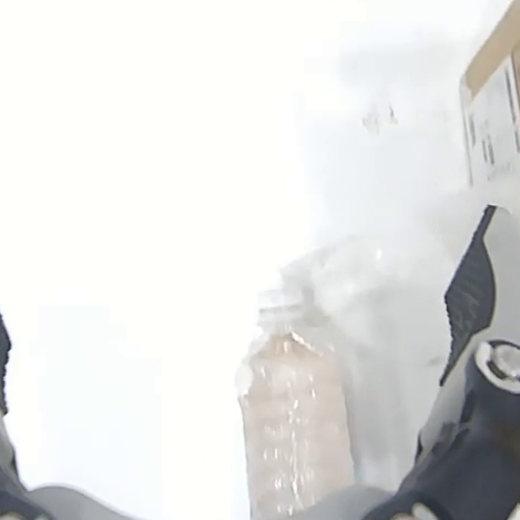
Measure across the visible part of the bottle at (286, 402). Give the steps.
True size ≈ 6.4 cm
Edges: (242, 407), (345, 397)
Size in pixels = √((345 - 242)² + (407 - 397)²) = 103 px
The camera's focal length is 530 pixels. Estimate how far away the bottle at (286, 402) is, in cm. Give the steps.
Distance from the camera = focal length · true size / size in pixels = 530 · 6.4 / 103 = 32.9 cm
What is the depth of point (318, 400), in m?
0.324
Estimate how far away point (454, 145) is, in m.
0.363
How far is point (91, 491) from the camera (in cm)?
36.9
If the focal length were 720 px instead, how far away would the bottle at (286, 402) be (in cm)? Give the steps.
Distance from the camera = focal length · true size / size in pixels = 720 · 6.4 / 103 = 44.7 cm
